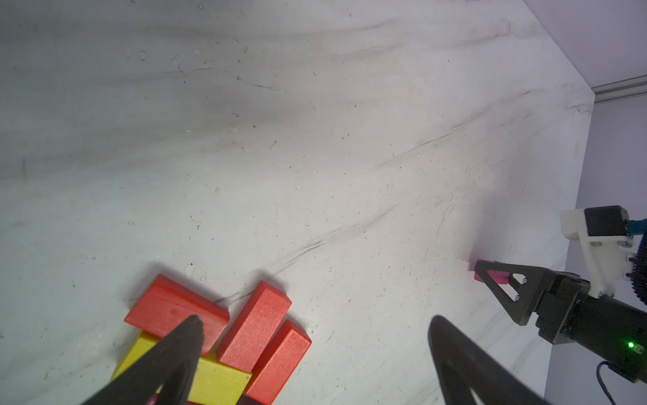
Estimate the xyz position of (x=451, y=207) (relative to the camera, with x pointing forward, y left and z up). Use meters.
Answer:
(0.311, -0.182, -0.009)

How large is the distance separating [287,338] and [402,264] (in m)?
0.157

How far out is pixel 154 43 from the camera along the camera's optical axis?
153 mm

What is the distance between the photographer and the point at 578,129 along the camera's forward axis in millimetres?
495

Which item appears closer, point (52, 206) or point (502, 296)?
point (52, 206)

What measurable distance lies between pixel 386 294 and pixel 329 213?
12.2 centimetres

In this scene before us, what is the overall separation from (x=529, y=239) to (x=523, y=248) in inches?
1.05

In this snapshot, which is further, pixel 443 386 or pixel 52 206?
pixel 52 206

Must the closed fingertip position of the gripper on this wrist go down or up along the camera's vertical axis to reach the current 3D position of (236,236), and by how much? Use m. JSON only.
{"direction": "up", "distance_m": 0.022}

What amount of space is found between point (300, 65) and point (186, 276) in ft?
0.612

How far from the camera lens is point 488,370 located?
66 millimetres

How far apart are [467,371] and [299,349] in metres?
0.163

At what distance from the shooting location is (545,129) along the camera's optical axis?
0.422m

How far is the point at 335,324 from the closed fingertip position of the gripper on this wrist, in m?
0.159

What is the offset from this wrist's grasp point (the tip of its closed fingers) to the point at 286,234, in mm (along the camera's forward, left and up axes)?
(109, 29, 22)

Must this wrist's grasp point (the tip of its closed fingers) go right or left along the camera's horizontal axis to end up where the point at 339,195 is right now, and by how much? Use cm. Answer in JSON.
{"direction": "right", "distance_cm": 2.1}

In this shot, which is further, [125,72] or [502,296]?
[502,296]

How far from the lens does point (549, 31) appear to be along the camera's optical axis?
1.325 feet

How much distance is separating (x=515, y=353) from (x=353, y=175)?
498mm

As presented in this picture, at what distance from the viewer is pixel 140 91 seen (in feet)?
0.497

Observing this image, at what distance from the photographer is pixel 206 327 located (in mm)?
166

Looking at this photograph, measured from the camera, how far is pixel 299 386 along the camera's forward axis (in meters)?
0.222

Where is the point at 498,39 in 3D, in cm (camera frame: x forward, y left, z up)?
(33.3, -26.6, 22.0)

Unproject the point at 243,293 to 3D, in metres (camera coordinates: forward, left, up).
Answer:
(0.191, 0.063, -0.073)

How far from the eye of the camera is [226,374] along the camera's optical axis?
175 mm

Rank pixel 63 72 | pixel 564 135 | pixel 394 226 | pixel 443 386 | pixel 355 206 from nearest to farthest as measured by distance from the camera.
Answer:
pixel 443 386 → pixel 63 72 → pixel 355 206 → pixel 394 226 → pixel 564 135

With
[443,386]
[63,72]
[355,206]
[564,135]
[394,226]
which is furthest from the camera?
[564,135]
